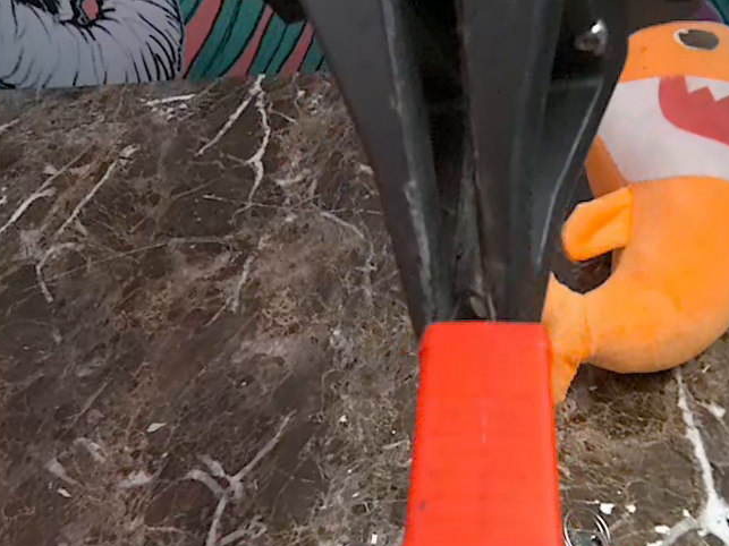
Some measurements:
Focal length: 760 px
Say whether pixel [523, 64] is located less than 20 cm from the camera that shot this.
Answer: Yep.
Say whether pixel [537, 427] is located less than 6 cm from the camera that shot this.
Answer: Nope.
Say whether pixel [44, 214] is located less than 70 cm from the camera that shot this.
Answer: Yep.
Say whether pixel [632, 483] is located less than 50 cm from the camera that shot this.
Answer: Yep.
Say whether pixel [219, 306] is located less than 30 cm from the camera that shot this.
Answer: Nope.
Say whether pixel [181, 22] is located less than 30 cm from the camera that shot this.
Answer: Nope.
